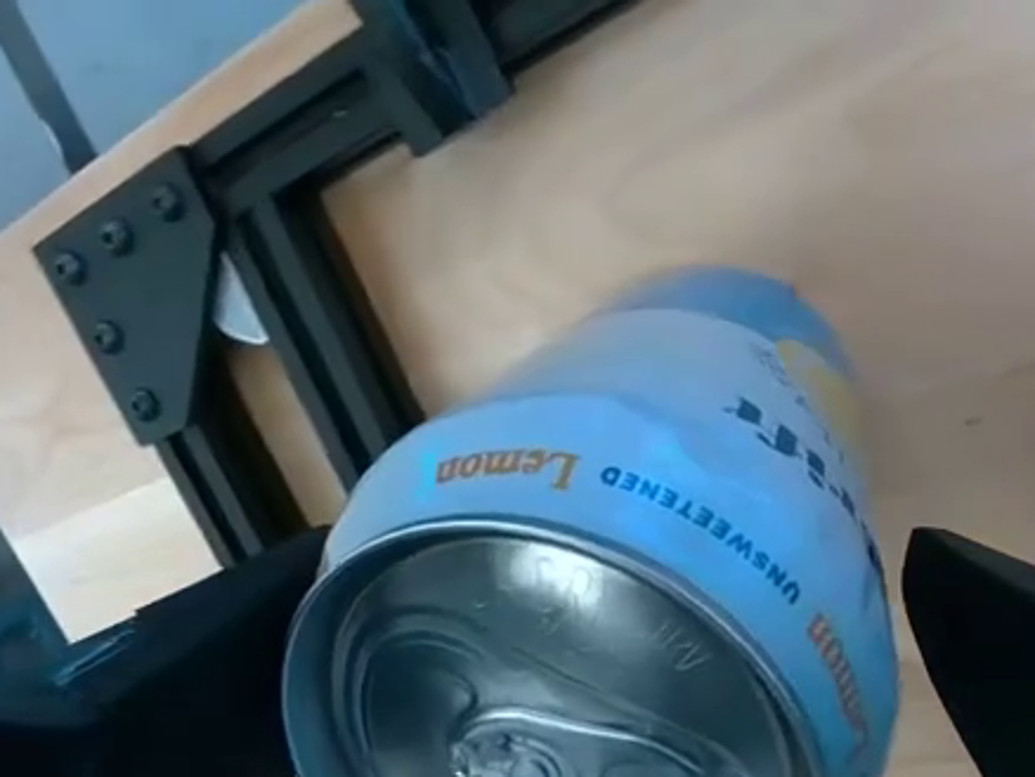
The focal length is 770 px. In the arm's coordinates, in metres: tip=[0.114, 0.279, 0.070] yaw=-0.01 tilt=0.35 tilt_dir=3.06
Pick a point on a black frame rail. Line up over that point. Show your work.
Black frame rail: at (412, 79)
Spot straight below the gripper: (606, 566)
Offset right in the picture ≈ -0.059 m
Offset up in the picture ≈ 0.072 m
Picture right, in the arm's axes = (cos(yaw), sin(yaw)) = (cos(-0.01), sin(-0.01)) = (1.000, -0.010)
Picture up, in the arm's axes = (-sin(yaw), cos(yaw)) = (0.010, 1.000)
Move = offset right * picture right + offset up * picture up = -0.059 * (1.000, -0.010) + 0.072 * (0.010, 1.000) = (-0.058, 0.073) m
New position = tip + move = (0.114, 0.279) + (-0.058, 0.073) = (0.056, 0.352) m
Distance to move = sqrt((-0.058)^2 + 0.073^2) = 0.093 m
Lined up already (within 0.02 m)? 0.093 >= 0.02, so no
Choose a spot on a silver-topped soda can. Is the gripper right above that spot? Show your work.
Silver-topped soda can: at (589, 676)
Spot straight below the gripper: (606, 566)
Offset right in the picture ≈ 0.008 m (as if seen from straight overhead; perspective puts the point's pixel left of the landing spot)
Offset up in the picture ≈ 0.008 m (as if seen from straight overhead; perspective puts the point's pixel below the landing spot)
Picture right, in the arm's axes = (cos(yaw), sin(yaw)) = (cos(-0.01), sin(-0.01)) = (1.000, -0.010)
Picture up, in the arm's axes = (-sin(yaw), cos(yaw)) = (0.010, 1.000)
Move = offset right * picture right + offset up * picture up = 0.008 * (1.000, -0.010) + 0.008 * (0.010, 1.000) = (0.008, 0.008) m
New position = tip + move = (0.114, 0.279) + (0.008, 0.008) = (0.122, 0.287) m
Distance to move = sqrt(0.008^2 + 0.008^2) = 0.011 m
Lined up (within 0.02 m)? 0.011 < 0.02, so yes
